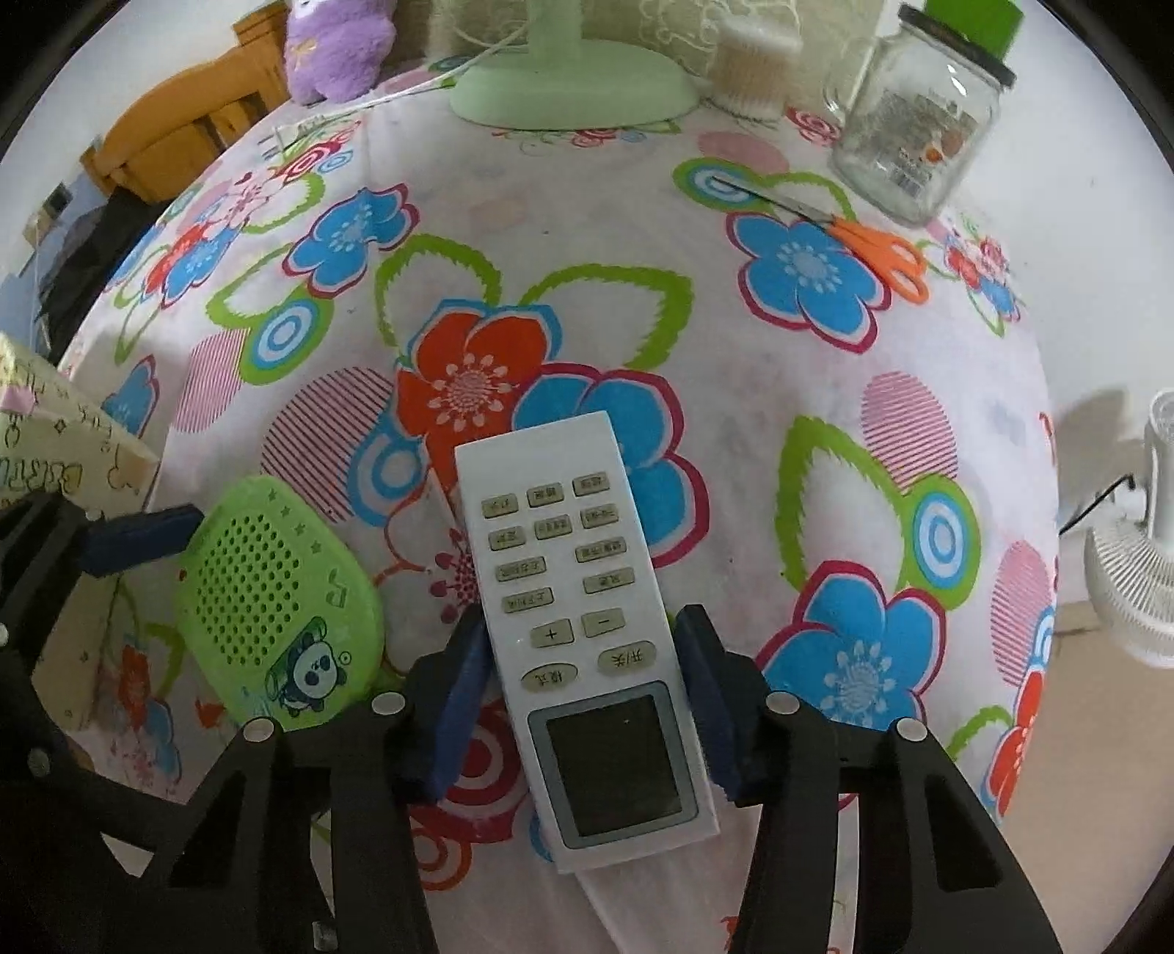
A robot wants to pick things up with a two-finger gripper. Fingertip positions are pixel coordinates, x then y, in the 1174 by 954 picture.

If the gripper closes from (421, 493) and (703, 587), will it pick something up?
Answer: Yes

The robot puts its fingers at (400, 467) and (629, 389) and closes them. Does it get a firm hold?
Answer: No

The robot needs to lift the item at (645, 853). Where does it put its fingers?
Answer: [[465, 672], [699, 616]]

